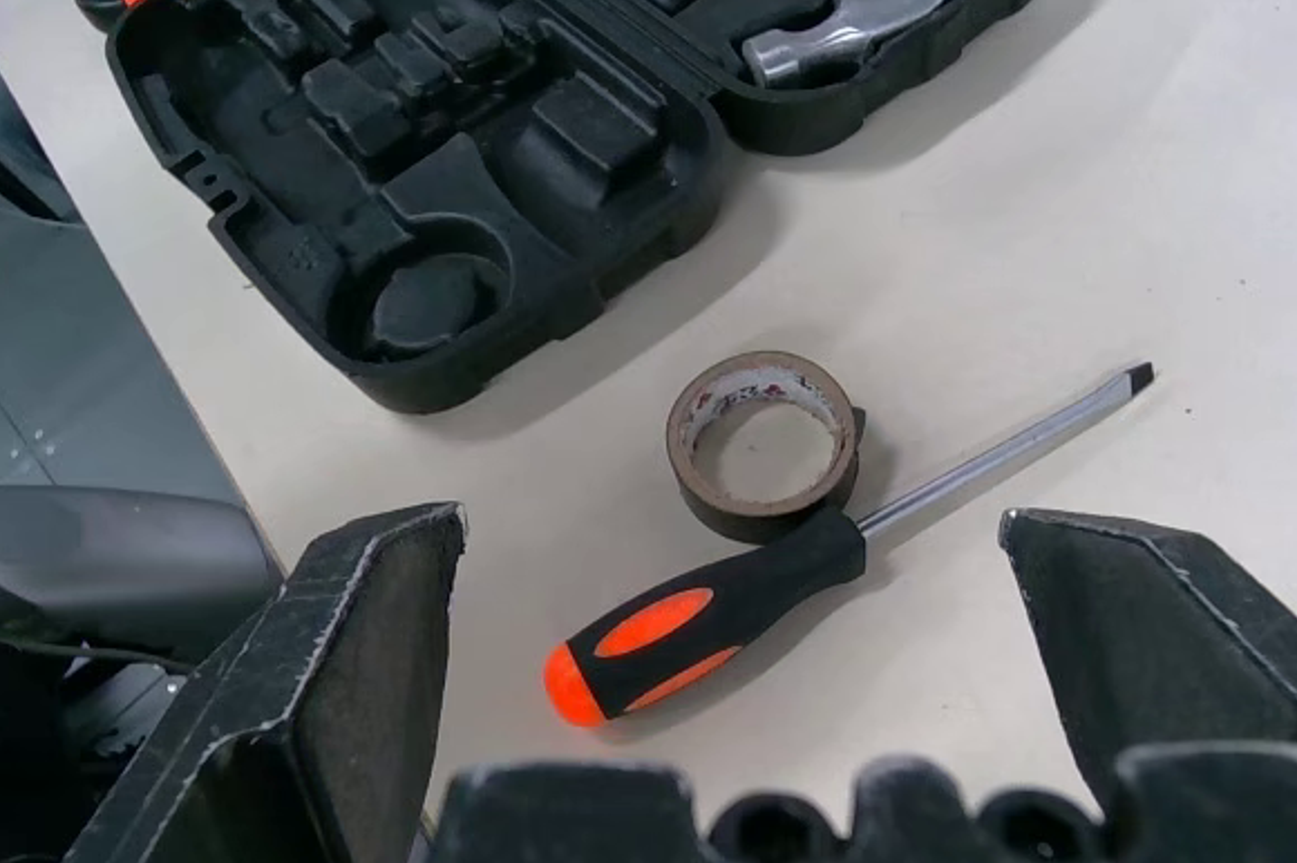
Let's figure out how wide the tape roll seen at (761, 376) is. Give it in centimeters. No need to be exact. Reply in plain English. The breadth of the tape roll seen at (761, 376) is about 5 centimeters.
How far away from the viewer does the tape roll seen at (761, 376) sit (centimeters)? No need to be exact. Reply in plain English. Along the camera's viewing axis, the tape roll seen at (761, 376) is 24 centimeters out.
